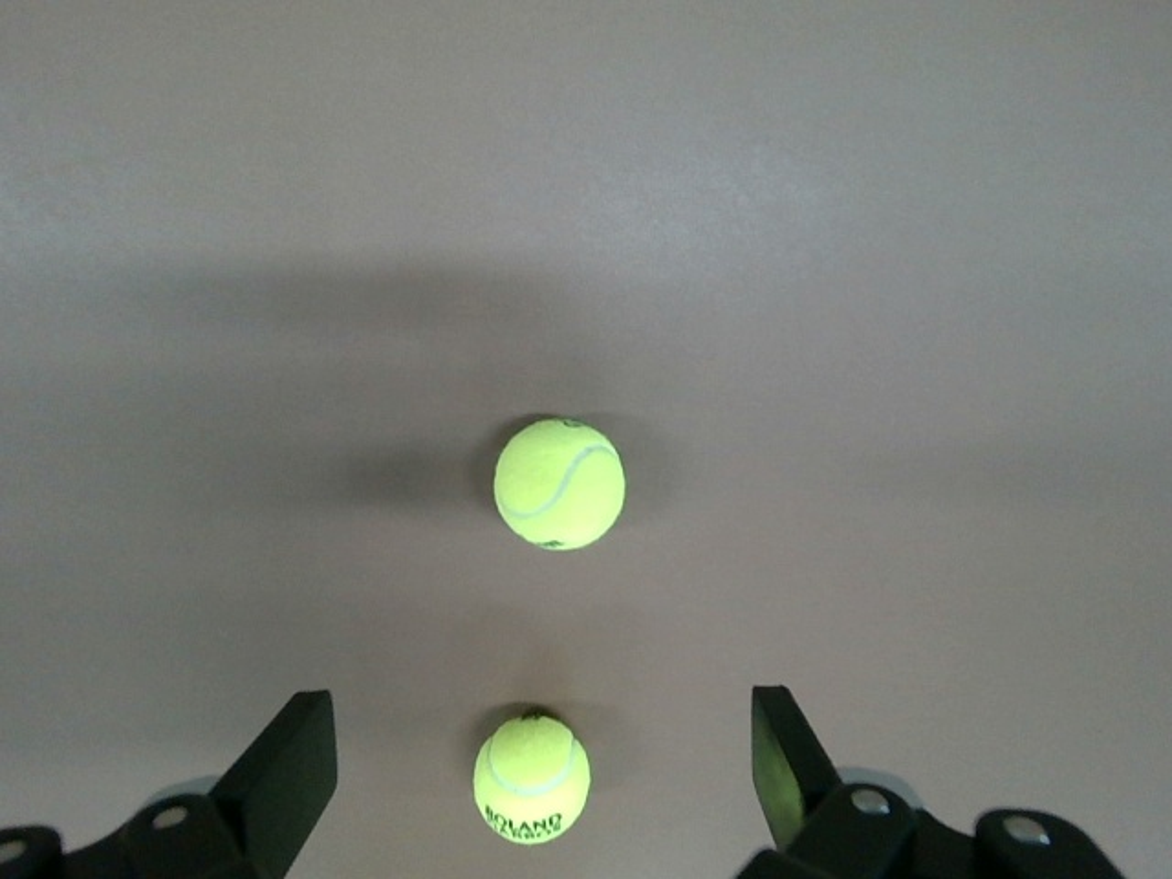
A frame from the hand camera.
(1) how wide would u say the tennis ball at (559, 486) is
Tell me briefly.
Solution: 66 mm
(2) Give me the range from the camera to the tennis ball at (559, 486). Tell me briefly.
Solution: Estimated at 353 mm.
